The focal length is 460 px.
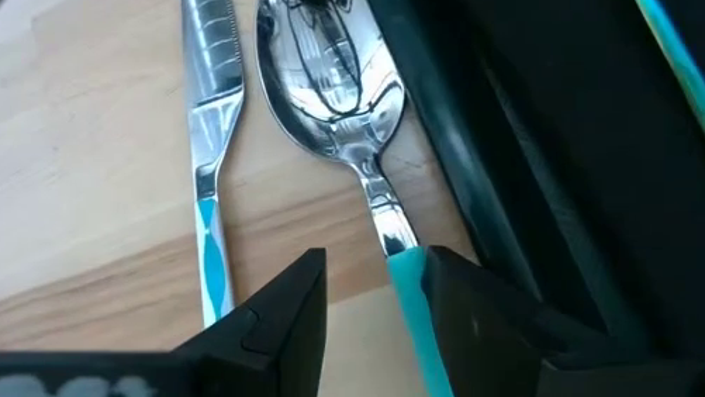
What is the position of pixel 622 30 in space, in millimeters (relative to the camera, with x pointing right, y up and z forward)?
(71, 44, 120)

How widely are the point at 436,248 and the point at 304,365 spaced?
0.045 m

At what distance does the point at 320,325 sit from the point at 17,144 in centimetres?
13.7

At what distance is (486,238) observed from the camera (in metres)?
0.114

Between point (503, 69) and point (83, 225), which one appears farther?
point (83, 225)

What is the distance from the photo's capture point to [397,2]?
0.127 m

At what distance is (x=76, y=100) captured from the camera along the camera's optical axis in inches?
5.97

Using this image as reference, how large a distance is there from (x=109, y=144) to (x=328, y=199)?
77mm

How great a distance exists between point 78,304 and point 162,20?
0.097 metres

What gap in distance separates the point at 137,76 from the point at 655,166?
0.154m

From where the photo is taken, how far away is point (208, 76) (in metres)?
0.141

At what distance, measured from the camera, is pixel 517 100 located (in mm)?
122

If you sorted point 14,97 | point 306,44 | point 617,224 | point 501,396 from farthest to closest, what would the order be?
point 14,97 > point 306,44 > point 617,224 > point 501,396

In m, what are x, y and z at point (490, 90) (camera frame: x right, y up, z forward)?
(0.037, 0.029, 0.123)

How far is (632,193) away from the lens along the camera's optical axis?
114 millimetres

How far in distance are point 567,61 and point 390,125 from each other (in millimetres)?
50

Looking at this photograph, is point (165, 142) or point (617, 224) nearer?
point (617, 224)

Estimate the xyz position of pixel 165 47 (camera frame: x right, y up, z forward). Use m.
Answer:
(-0.062, 0.050, 0.147)

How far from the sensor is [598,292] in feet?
0.368

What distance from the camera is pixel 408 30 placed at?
0.126 meters

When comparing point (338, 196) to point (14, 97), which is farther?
point (14, 97)

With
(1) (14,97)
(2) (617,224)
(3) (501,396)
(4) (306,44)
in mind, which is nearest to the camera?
(3) (501,396)

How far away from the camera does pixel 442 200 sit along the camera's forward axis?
0.125 meters
